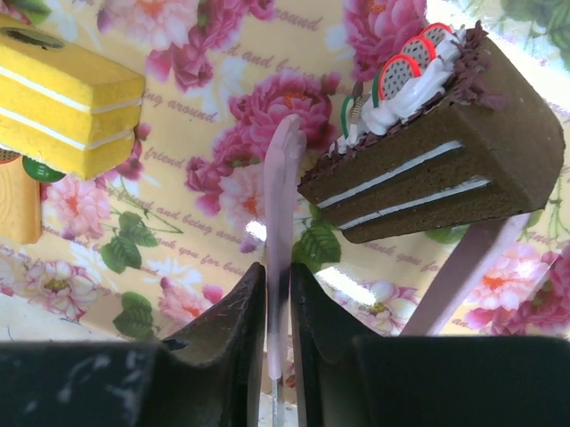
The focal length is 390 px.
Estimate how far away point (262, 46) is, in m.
0.120
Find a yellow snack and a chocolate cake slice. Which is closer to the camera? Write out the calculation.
Yellow snack: pixel (11, 82), depth ≈ 11.3 cm
Chocolate cake slice: pixel (461, 165), depth ≈ 8.1 cm
Compare the depths: 8.1 < 11.3
Answer: chocolate cake slice
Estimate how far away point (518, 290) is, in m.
0.139
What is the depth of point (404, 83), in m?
0.084
